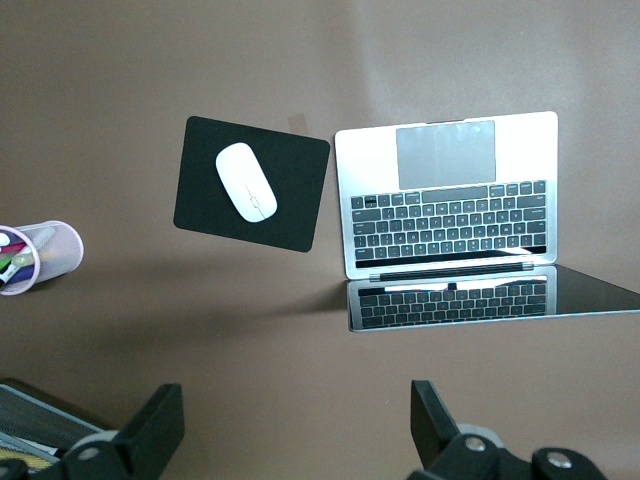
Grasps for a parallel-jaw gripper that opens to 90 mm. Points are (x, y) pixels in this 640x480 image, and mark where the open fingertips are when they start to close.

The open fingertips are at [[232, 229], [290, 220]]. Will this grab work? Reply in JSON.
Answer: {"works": false, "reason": "slips"}

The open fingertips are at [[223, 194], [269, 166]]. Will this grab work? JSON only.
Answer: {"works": true}

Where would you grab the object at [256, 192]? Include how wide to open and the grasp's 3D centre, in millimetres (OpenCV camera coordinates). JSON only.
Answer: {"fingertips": [[224, 195], [271, 171]], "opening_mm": 76, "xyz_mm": [-106, -86, 546]}

